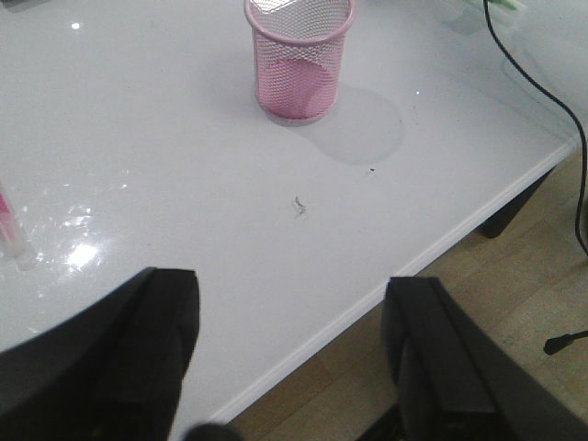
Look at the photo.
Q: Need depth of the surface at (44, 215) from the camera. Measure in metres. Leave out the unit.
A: 0.377
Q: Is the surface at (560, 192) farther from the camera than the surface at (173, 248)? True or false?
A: True
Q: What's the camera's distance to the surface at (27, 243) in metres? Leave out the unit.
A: 0.363
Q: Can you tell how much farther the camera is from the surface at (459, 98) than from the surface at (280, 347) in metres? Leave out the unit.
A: 0.125
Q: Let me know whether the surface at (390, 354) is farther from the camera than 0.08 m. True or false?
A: True
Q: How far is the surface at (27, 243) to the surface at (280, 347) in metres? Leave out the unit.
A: 0.219
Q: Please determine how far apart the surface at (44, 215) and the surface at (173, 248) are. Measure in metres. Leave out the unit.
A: 0.113
